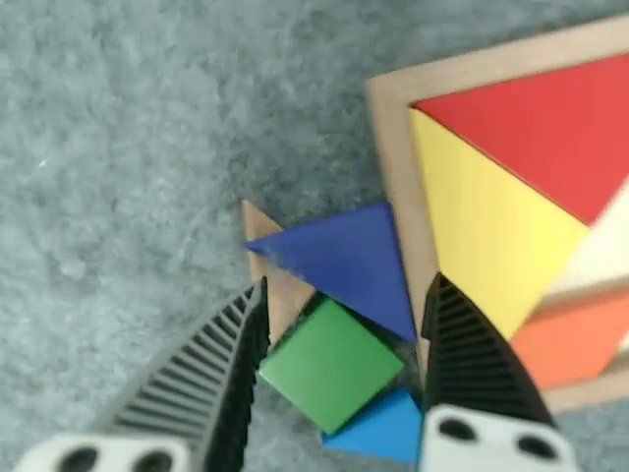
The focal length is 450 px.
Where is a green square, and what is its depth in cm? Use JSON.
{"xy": [330, 364], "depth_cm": 14.5}
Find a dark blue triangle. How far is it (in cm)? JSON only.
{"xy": [345, 261], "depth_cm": 14.0}
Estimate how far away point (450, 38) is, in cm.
14.2
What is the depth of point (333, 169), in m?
0.147
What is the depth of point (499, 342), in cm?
9.5
